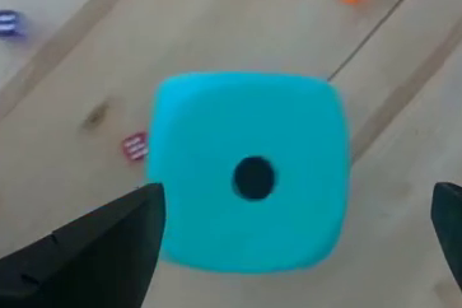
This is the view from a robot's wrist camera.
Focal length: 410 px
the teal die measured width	0.079 metres
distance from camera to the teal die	0.158 metres
